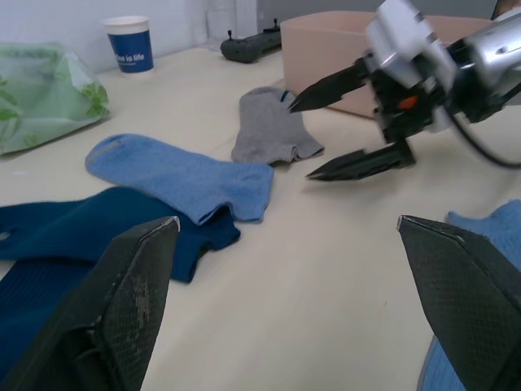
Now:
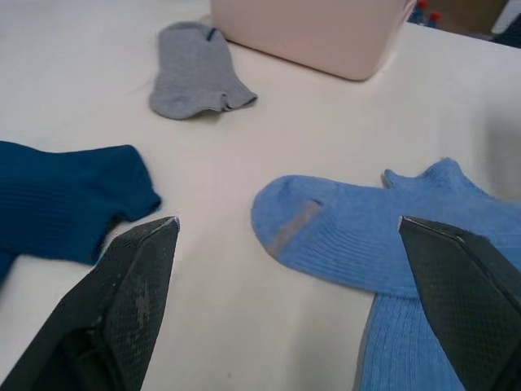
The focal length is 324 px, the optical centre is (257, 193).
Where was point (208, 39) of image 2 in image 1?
[282, 100]
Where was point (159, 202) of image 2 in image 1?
[239, 237]
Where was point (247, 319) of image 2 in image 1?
[311, 339]
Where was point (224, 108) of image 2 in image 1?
[294, 159]
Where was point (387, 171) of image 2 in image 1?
[450, 213]
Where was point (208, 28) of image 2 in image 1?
[281, 91]
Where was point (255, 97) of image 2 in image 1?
[322, 148]
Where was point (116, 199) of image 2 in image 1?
[205, 233]
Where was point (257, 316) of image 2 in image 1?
[320, 337]
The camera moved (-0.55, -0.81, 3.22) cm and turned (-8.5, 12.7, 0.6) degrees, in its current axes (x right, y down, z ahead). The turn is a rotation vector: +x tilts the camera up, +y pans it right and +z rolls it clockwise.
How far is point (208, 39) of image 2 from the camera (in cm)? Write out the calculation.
Match in image 1: (282, 100)
Lens distortion: small
Corrected for the turn = (282, 100) rotated by (8.5, -12.7, -0.6) degrees = (208, 44)
Parallax in y = 44 - 39 = 5 px, too small to triangulate
Depth by eye ≈ 37.8 cm
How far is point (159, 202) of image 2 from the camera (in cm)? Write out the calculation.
Match in image 1: (239, 237)
Lens distortion: small
Corrected for the turn = (239, 237) rotated by (8.5, -12.7, -0.6) degrees = (165, 190)
Parallax in y = 190 - 202 = -12 px
Pixels from centre = 190 - 193 = -3 px
Depth = (focal length * move down - pixels from centre * move ahead) / parallax = (324 * (-0.81) - (-3) * 3.22) / (-12) = (-262.44 - (-9.66)) / (-12) = -252.78 / (-12) = 21.1 cm
